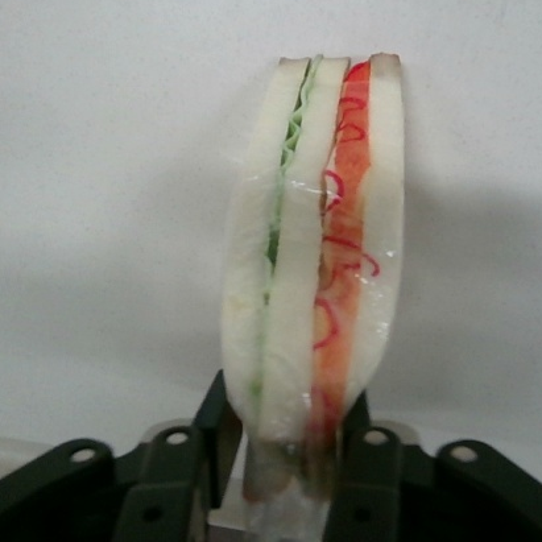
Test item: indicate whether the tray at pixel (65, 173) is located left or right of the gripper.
Left
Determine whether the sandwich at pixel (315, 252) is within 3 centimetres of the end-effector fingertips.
No
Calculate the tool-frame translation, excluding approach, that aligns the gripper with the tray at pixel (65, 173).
97 millimetres to the left, 68 millimetres up
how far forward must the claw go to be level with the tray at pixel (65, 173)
Roughly 60 millimetres
